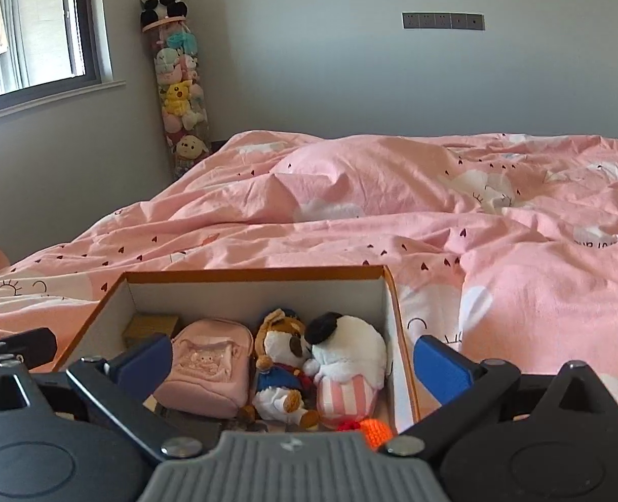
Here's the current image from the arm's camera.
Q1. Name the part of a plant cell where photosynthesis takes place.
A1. The chloroplast

Q2. The pink mini backpack seen at <207, 376> and the white plush toy seen at <346, 351>: distance? (in centimeters) Roughly is fine. Just the number.
A2. 13

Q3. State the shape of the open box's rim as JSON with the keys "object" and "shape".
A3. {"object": "open box rim", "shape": "four-sided, roughly rectangular"}

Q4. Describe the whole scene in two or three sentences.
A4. An open box holding soft toys and a small pink bag sits in front of a bed with rumpled pink patterned bedding. Dark gripper parts with blue pads reach in from the bottom of the view. Behind the bed are a plain grey wall, part of a window and a tall clear holder full of plush toys.

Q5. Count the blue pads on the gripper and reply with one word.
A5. Two

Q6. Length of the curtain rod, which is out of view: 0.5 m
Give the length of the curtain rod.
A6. 0.5 m

